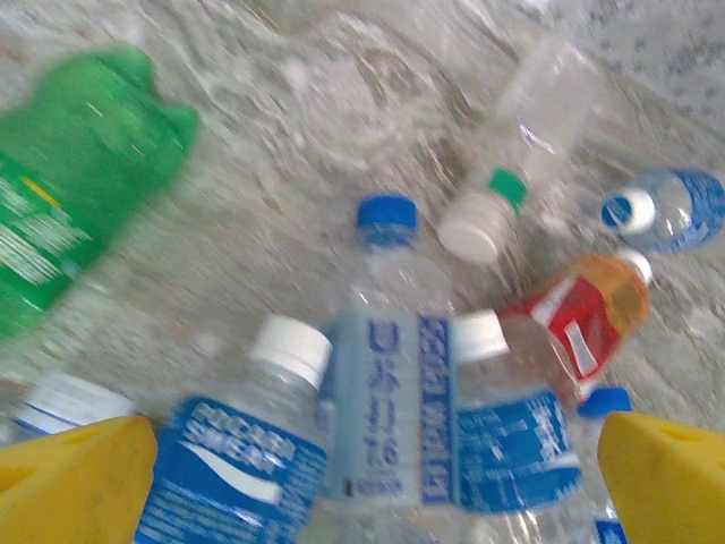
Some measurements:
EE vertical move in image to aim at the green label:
Up
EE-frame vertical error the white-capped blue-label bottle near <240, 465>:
Down by 46mm
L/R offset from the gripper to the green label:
Left by 108mm
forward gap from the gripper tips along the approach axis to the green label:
66mm
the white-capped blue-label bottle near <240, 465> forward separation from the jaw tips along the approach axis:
33mm
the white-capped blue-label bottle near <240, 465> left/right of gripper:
Left
